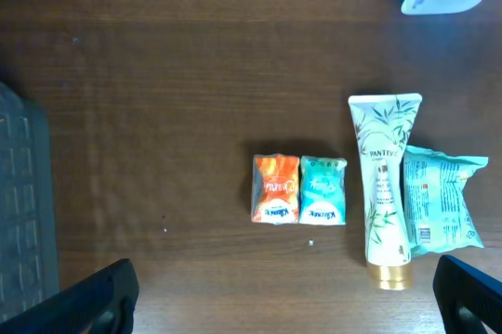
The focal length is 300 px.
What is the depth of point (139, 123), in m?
0.348
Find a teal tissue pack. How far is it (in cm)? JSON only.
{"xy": [323, 189], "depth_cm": 32.5}
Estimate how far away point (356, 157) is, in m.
0.358
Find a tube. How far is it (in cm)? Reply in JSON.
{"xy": [387, 188], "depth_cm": 31.0}
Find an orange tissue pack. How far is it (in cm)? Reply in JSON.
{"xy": [276, 188], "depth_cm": 32.7}
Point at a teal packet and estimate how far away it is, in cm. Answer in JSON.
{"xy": [438, 201], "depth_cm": 33.0}
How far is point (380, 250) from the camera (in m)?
0.316
